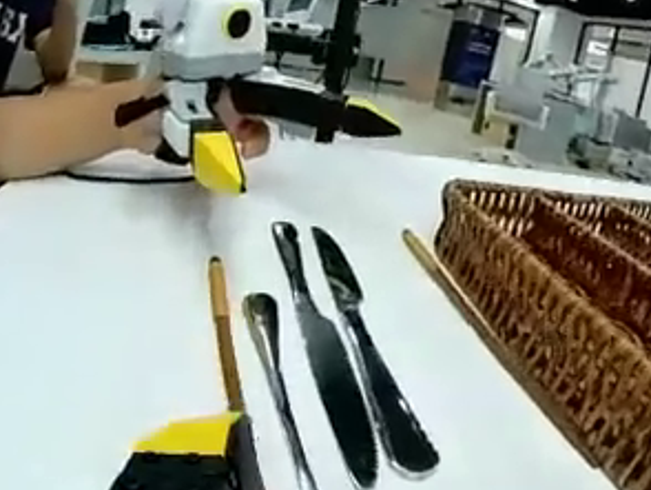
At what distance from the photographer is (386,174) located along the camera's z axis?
0.530 metres

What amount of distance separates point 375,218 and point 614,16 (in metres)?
5.717

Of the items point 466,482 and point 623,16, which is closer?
point 466,482

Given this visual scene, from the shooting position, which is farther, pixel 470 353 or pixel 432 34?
pixel 432 34

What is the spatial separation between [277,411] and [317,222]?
20.6 centimetres

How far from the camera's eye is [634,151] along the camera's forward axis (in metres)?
4.015

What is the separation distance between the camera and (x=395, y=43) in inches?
201.42

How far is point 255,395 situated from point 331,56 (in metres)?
0.712

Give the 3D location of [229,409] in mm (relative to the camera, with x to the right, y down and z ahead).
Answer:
(-42, 66, 181)

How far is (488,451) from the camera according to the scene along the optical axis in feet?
0.564

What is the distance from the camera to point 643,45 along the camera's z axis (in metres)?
4.111

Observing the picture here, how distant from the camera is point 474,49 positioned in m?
4.833

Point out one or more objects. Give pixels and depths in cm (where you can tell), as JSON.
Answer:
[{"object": "white table", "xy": [14, 340]}, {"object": "brown wicker cutlery tray", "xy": [612, 373], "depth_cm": 15.1}]

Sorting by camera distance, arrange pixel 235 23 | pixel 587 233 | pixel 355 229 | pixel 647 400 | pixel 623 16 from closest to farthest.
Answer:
1. pixel 647 400
2. pixel 587 233
3. pixel 235 23
4. pixel 355 229
5. pixel 623 16

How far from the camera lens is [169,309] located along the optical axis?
0.239 metres

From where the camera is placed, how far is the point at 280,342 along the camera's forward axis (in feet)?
0.755

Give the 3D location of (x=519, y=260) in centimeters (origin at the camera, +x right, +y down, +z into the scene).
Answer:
(9.9, 0.9, 22.4)

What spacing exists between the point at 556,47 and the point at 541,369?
5598mm
